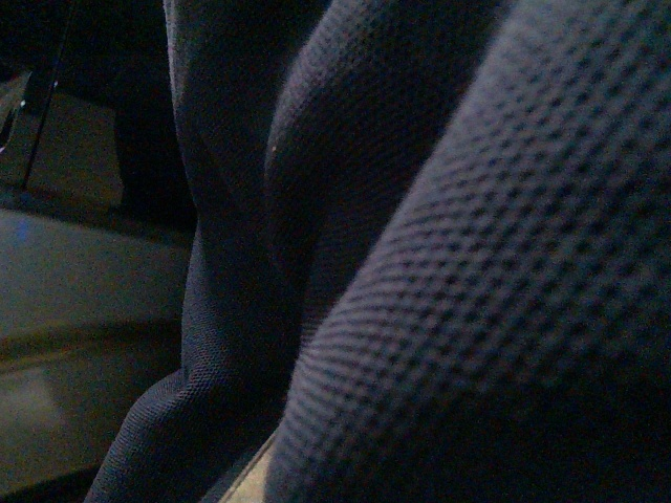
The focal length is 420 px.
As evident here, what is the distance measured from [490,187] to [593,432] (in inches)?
1.31

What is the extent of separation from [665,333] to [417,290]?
29 millimetres

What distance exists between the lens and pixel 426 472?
5.6cm

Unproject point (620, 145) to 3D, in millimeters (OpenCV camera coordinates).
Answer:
(35, -14, 50)

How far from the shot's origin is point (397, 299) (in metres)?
0.06

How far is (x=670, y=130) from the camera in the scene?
0.159 ft

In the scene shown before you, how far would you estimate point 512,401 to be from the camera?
53 mm

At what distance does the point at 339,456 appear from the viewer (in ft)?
0.19

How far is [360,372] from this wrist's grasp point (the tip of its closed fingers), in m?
0.04

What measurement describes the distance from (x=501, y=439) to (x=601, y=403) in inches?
0.49

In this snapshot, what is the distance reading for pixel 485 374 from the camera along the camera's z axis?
5.4 centimetres

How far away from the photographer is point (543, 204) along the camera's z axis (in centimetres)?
5.3

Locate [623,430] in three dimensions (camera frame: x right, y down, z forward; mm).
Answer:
(35, 21, 50)

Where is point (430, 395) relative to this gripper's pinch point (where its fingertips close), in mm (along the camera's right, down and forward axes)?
(3, 0, -46)

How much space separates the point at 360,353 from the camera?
63 mm

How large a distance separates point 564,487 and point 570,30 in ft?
0.19

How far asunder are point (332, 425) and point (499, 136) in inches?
1.84

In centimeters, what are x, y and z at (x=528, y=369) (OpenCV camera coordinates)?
(2.4, 1.4, 5.2)

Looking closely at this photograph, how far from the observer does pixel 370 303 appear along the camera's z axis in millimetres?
66

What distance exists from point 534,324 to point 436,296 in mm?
13
